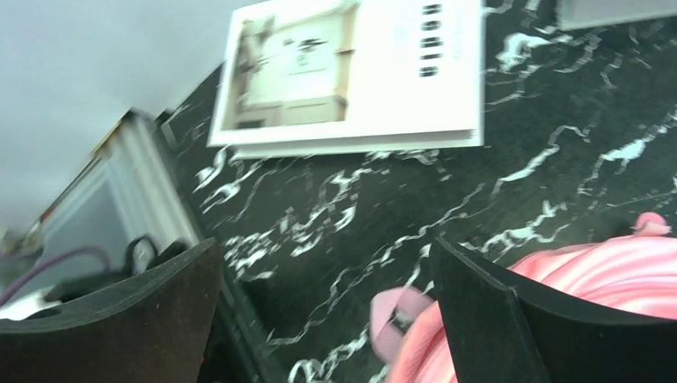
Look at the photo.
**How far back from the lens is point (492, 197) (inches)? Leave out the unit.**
12.4

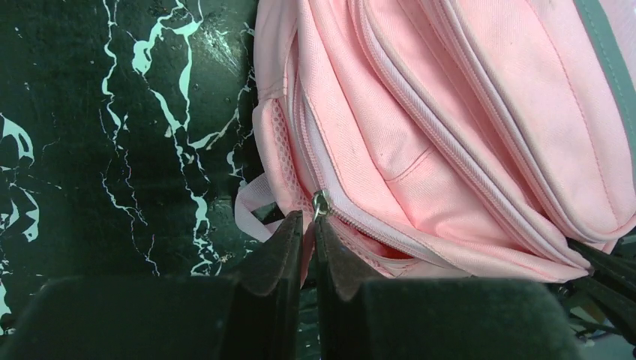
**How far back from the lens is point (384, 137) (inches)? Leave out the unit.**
6.1

